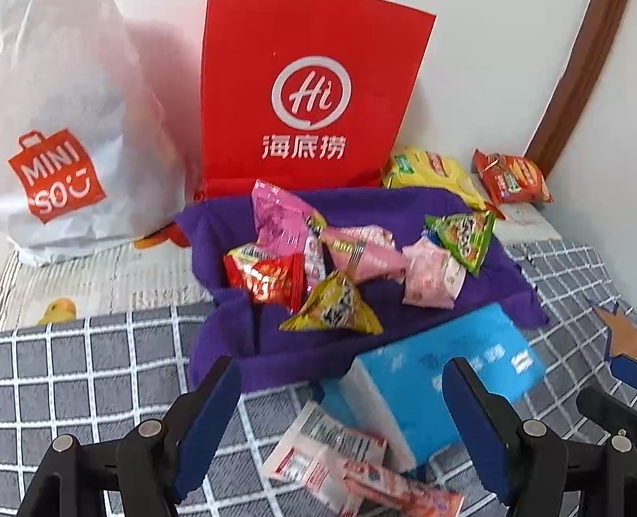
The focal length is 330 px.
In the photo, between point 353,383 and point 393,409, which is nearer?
point 393,409

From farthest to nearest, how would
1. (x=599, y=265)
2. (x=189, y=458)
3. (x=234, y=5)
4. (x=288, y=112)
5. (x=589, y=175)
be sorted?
(x=589, y=175), (x=599, y=265), (x=288, y=112), (x=234, y=5), (x=189, y=458)

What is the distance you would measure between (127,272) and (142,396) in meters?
0.14

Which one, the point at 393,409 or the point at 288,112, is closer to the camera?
the point at 393,409

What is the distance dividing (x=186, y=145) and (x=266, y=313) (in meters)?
0.26

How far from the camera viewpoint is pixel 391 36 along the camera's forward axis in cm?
27.9

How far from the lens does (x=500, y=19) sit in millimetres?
381

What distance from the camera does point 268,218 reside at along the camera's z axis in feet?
1.02

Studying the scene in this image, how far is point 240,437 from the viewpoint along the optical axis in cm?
21.4

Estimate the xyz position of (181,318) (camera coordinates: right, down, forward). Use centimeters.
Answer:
(-12.1, 5.1, 26.8)

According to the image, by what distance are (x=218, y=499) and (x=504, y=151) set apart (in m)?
0.76

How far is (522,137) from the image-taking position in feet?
1.97

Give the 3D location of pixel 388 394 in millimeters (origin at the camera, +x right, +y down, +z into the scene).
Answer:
(45, 89, 199)

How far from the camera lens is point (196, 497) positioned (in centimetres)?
17.4

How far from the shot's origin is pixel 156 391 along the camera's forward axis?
21.9 centimetres

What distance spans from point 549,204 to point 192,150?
74.7 centimetres

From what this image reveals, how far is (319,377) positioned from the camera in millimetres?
251
